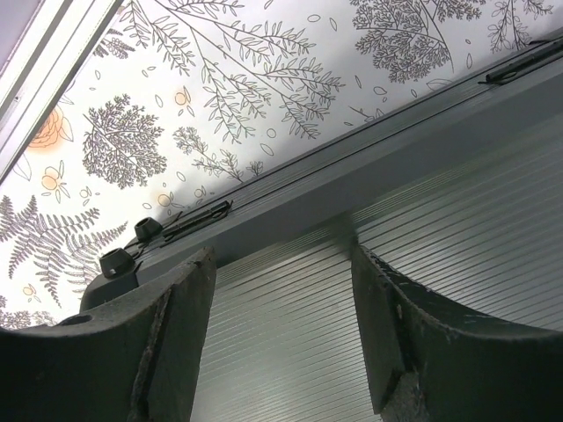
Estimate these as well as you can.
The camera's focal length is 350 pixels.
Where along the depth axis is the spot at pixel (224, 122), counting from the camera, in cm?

22.7 cm

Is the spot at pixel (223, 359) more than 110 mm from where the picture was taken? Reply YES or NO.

YES

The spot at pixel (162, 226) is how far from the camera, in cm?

23.5 cm

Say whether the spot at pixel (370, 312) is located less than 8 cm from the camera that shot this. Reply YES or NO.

NO

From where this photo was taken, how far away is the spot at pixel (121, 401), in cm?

6.8 cm

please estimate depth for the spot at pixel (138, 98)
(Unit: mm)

221 mm

